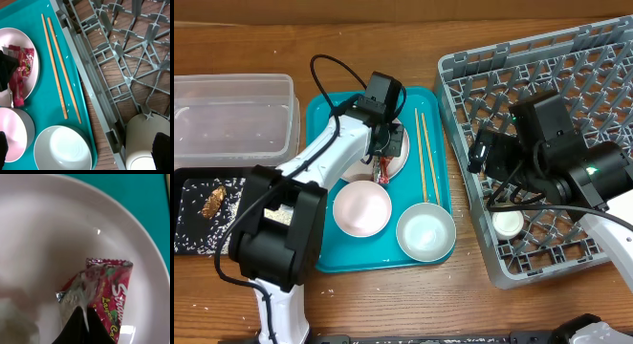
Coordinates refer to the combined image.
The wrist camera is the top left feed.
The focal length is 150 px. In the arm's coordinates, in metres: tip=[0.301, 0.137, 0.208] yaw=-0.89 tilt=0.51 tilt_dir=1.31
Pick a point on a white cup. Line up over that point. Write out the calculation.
White cup: at (149, 137)
Spot straight below the gripper: (110, 104)
Offset right in the image ≈ 0.054 m
Offset up in the image ≈ -0.033 m
Image right, in the arm's axes = (cos(yaw), sin(yaw)) = (cos(-0.89), sin(-0.89)) = (0.629, -0.777)
Image up, in the arm's axes = (-sin(yaw), cos(yaw)) = (0.777, 0.629)
Move = offset right × image right + offset up × image up = 0.054 × (0.629, -0.777) + (-0.033) × (0.777, 0.629) = (0.008, -0.063) m
Target = tip + move = (0.301, 0.137) + (0.008, -0.063) = (0.309, 0.074) m
Distance to move = √(0.008² + (-0.063)²) = 0.064 m
Lined up already (within 0.02 m)? 0.064 ≥ 0.02, so no
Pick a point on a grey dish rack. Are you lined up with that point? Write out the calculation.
Grey dish rack: at (156, 56)
Spot straight below the gripper: (110, 104)
Offset right in the image ≈ 0.071 m
Offset up in the image ≈ 0.079 m
Image right, in the arm's axes = (cos(yaw), sin(yaw)) = (cos(-0.89), sin(-0.89)) = (0.629, -0.777)
Image up, in the arm's axes = (-sin(yaw), cos(yaw)) = (0.777, 0.629)
Move = offset right × image right + offset up × image up = 0.071 × (0.629, -0.777) + 0.079 × (0.777, 0.629) = (0.106, -0.005) m
Target = tip + move = (0.301, 0.137) + (0.106, -0.005) = (0.407, 0.132) m
Distance to move = √(0.106² + (-0.005)²) = 0.106 m
Lined up (within 0.02 m)? 0.106 ≥ 0.02, so no
